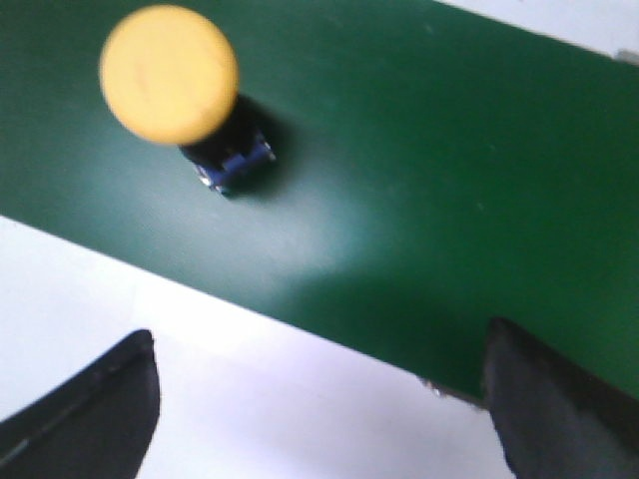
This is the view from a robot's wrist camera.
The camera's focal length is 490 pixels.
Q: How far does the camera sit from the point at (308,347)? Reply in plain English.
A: The point at (308,347) has a depth from the camera of 262 millimetres.
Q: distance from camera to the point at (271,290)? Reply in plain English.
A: In camera coordinates, the point at (271,290) has a depth of 197 millimetres.
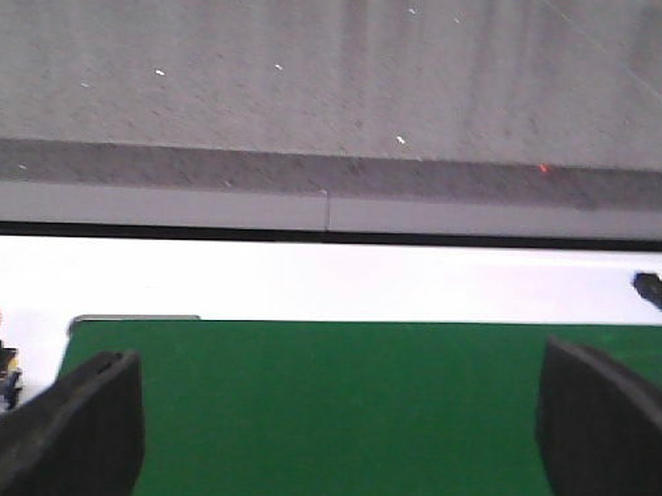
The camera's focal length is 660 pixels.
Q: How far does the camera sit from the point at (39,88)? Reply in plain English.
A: The point at (39,88) has a depth from the camera of 612 millimetres.
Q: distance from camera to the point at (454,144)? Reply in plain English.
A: In camera coordinates, the point at (454,144) has a depth of 597 millimetres.
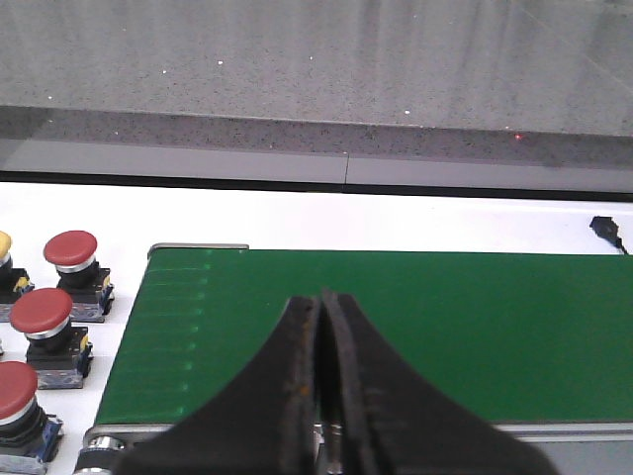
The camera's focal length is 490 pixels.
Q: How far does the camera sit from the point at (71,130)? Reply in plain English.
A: The point at (71,130) has a depth from the camera of 532 millimetres.
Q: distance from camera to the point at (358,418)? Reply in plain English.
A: In camera coordinates, the point at (358,418) has a depth of 63 millimetres.
